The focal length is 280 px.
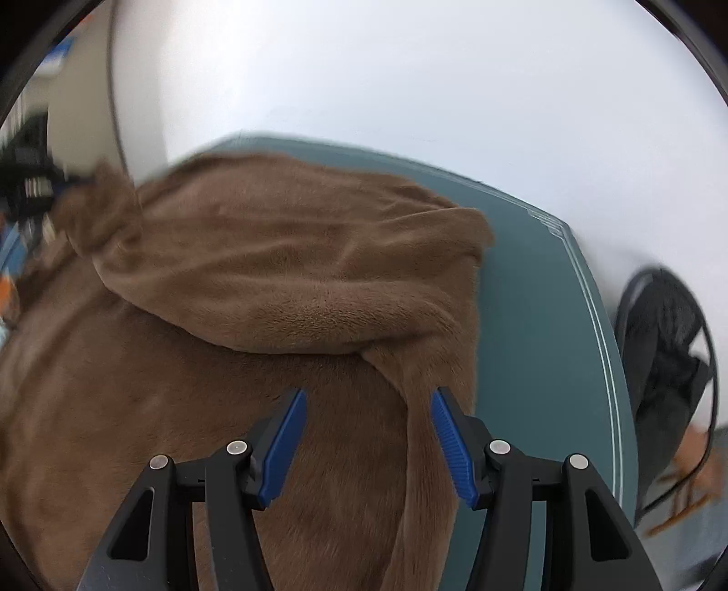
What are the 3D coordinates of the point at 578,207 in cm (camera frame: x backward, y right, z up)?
(-40.1, 41.1, 20.7)

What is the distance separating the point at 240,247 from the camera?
7.35 inches

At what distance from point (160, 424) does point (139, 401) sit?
2.2cm

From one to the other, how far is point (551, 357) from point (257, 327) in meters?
0.215

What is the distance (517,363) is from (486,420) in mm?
56

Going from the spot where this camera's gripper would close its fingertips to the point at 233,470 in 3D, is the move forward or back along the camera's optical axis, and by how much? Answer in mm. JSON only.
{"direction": "back", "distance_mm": 72}

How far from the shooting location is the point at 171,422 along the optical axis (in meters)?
0.115

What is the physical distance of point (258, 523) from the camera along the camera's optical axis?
0.096 metres

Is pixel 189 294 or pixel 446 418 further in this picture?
pixel 189 294

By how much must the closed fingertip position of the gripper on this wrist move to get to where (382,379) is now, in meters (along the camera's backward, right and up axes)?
(-0.027, 0.008, 0.000)

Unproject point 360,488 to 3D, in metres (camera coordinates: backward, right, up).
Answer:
(-0.117, -0.002, -0.083)

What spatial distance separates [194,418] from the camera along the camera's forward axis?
4.74 inches

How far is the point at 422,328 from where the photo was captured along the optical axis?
0.159 m

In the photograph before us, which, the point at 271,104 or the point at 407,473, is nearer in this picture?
the point at 407,473

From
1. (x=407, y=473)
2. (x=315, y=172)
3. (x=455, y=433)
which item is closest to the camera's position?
(x=455, y=433)

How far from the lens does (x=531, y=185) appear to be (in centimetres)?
41.5

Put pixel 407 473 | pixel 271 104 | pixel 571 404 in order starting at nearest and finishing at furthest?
1. pixel 407 473
2. pixel 571 404
3. pixel 271 104

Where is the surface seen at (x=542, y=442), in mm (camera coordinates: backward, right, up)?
(-144, 115, -83)

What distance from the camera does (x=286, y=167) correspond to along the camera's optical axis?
0.981 ft

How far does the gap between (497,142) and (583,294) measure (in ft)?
1.010

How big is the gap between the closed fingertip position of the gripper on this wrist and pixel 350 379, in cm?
2.6

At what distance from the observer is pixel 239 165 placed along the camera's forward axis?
0.975ft

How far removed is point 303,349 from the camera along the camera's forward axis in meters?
0.152

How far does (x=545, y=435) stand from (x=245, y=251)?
0.242 m

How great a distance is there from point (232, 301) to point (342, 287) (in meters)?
0.068

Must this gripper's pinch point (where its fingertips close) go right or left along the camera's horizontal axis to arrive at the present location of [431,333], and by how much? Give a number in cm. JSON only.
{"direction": "right", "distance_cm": 3.6}
